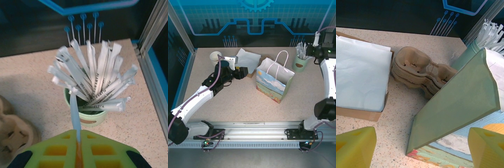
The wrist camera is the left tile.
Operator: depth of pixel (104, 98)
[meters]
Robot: 0.266 meters
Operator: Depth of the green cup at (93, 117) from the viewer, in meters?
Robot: 0.266 meters
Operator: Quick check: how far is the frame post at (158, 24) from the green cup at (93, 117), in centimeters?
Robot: 36.0 centimeters
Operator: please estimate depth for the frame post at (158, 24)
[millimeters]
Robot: 428 millimeters
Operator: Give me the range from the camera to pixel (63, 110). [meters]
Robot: 0.417 meters
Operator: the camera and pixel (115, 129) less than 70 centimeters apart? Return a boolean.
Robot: true
